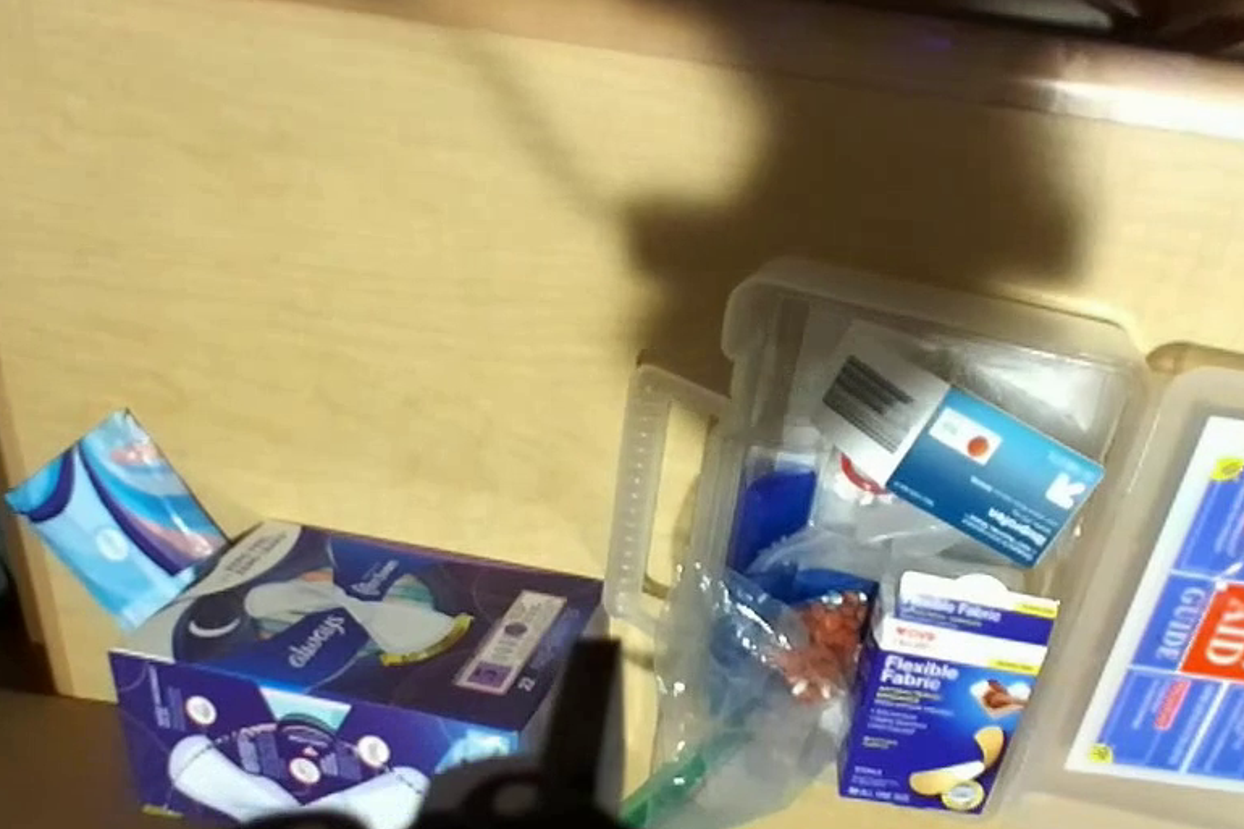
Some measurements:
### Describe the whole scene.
A dark purple Always box sits on a pale wood-look surface with a light blue wrapped packet beside it. To the right is an open clear container holding small boxes and plastic bags, with its labelled lid next to it. A dark shadow falls across the upper part of the surface.

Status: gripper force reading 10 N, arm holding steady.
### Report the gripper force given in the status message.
10 N

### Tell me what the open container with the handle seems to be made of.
It seems to be made of translucent plastic.

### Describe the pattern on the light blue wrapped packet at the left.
Curved dark blue and pink swooshes

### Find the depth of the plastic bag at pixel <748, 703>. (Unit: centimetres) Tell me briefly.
Estimated at 55.3 centimeters.

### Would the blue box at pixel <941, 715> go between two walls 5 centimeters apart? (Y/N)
N

